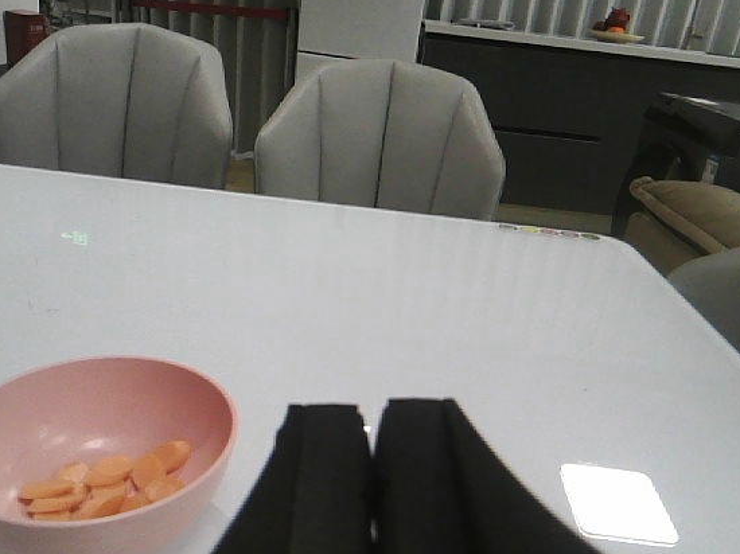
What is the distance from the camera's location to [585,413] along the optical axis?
504mm

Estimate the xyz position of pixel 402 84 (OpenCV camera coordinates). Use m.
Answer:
(0.066, -0.390, 1.338)

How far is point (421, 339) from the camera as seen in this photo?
1.906 feet

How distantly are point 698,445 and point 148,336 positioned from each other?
421mm

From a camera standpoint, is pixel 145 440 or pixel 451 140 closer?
pixel 145 440

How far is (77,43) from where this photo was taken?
4.354 feet

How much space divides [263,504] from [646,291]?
0.739m

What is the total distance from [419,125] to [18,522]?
1.151m

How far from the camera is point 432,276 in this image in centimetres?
71.6

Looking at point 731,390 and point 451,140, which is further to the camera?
point 451,140

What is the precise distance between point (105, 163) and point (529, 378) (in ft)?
3.692

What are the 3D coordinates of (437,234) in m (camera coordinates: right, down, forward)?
(0.086, -0.054, 0.843)

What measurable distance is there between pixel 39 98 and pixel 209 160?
36.1cm

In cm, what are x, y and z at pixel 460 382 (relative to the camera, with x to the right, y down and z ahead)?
(7.1, 8.3, 52.2)

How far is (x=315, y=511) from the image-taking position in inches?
3.52

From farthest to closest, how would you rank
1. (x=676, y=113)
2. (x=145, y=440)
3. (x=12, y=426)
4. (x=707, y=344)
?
(x=676, y=113) → (x=707, y=344) → (x=145, y=440) → (x=12, y=426)

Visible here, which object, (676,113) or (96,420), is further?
(676,113)

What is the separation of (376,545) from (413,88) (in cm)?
131.0

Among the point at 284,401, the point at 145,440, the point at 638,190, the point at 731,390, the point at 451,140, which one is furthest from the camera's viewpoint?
the point at 638,190

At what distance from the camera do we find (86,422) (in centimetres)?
38.3

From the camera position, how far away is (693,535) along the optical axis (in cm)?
39.8

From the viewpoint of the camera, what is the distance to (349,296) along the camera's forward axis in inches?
25.36

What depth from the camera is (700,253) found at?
4.560 feet
